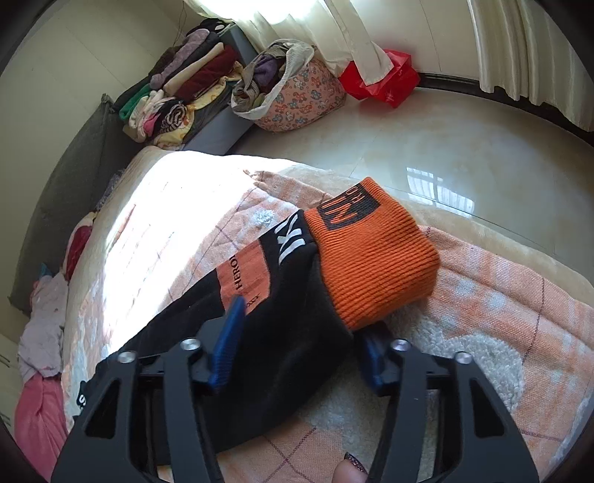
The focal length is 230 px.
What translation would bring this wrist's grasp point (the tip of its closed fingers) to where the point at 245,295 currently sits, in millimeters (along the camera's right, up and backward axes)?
(-30, 6, -1)

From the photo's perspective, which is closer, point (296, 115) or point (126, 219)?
point (126, 219)

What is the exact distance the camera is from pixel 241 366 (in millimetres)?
105

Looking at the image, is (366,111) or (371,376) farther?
(366,111)

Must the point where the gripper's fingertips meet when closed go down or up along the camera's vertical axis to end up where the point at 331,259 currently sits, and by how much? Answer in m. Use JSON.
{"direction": "up", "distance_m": 0.030}

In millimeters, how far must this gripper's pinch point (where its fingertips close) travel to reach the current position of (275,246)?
37

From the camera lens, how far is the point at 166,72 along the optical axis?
99.4 cm

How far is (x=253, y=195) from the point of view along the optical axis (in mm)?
190

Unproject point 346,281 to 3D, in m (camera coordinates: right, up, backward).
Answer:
(0.021, -0.015, -0.088)

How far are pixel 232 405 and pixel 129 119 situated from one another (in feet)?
5.479

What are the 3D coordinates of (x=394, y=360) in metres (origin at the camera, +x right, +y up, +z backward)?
(0.036, -0.042, -0.069)

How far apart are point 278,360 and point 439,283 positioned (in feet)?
0.276

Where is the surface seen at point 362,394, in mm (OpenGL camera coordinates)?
(31, -69, -85)

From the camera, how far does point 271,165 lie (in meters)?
0.200

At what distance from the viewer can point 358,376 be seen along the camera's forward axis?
0.090 metres

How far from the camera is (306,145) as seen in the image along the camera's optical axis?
1048 millimetres

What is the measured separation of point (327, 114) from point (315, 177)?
117.5 cm

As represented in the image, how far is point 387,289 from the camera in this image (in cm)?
7.9

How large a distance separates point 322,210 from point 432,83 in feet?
4.165

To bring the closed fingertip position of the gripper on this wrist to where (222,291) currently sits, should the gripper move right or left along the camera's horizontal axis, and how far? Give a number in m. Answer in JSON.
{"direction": "left", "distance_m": 0.049}

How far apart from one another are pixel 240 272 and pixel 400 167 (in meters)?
0.785

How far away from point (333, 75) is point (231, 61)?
0.687 meters

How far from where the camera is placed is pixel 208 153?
1.261 meters

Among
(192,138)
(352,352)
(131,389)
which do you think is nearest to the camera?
(131,389)

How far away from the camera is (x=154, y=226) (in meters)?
0.304

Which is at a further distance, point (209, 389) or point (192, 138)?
point (192, 138)

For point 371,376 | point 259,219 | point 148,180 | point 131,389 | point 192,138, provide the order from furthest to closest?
point 192,138 > point 148,180 > point 259,219 > point 371,376 > point 131,389
